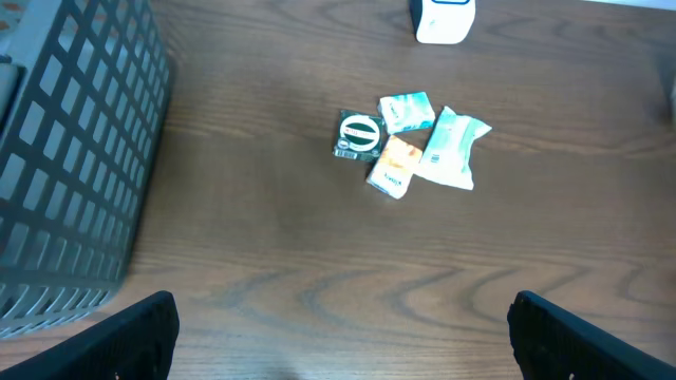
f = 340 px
[INFO] the teal packet seen at (357,147) lateral offset (cm): right: 2.2
